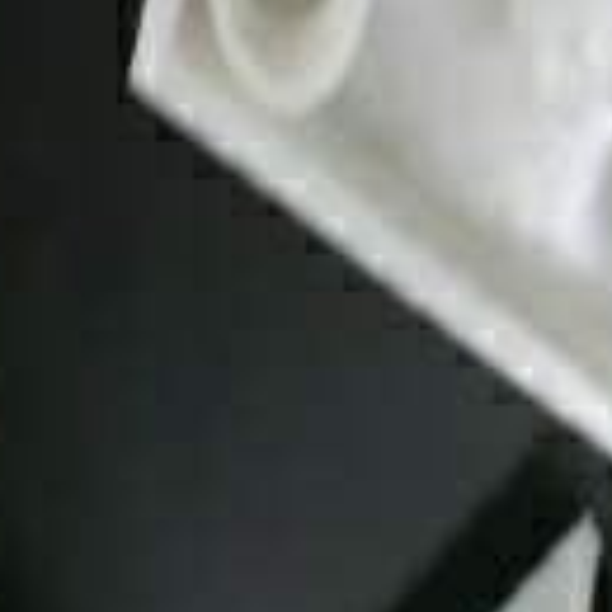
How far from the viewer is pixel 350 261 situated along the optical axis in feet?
0.624

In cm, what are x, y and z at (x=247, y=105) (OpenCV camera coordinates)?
(-1.2, -2.4, 15.5)

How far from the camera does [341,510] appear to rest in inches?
8.18

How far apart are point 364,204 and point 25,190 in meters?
0.085

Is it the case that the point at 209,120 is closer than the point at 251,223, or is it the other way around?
the point at 209,120

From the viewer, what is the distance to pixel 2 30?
0.172 metres

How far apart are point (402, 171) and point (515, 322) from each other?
0.107 feet

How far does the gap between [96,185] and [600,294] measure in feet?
0.416

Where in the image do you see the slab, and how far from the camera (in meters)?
(411, 138), 0.181 meters

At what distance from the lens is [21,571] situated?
21.0cm

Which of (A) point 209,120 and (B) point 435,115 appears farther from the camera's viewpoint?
(B) point 435,115

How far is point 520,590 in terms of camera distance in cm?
21.6

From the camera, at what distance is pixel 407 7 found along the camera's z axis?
0.571ft

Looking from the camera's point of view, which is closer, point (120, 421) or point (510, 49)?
point (510, 49)

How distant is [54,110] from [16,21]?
0.015m

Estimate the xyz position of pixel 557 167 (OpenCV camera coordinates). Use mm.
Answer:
(60, -19, 185)

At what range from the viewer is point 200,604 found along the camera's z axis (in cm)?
21.4

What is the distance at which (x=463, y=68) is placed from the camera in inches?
7.01
